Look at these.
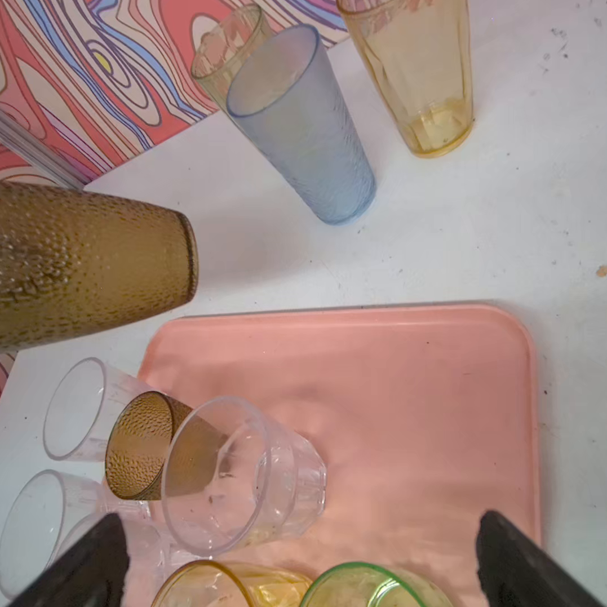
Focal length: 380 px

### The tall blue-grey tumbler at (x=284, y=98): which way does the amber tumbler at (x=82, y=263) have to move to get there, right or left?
right

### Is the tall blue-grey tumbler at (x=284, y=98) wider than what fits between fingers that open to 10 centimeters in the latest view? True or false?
false

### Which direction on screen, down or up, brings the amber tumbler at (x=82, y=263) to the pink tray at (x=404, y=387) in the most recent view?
down

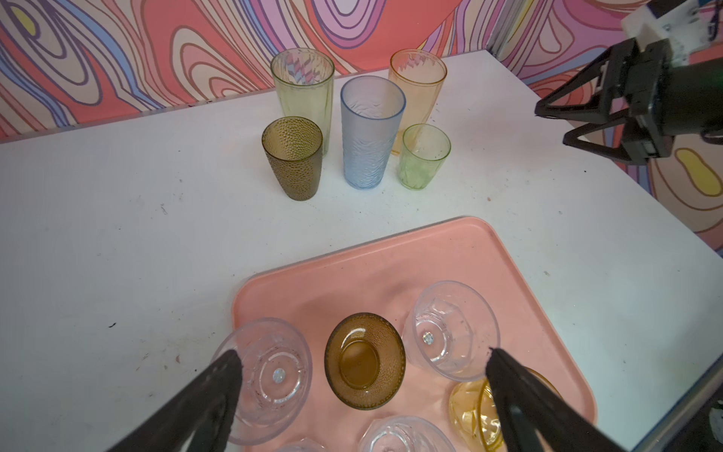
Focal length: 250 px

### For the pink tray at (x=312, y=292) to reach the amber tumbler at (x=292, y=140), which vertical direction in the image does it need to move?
up

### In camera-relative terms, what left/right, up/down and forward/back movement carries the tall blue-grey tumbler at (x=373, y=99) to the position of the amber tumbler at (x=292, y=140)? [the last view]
left by 12 centimeters, then down by 5 centimeters, then forward by 1 centimeter

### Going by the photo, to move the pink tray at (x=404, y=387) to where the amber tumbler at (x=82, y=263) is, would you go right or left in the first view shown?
left

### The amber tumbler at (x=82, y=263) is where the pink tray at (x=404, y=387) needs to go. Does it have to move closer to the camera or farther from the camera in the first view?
closer

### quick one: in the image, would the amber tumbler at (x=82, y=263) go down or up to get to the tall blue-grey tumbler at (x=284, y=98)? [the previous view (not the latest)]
up

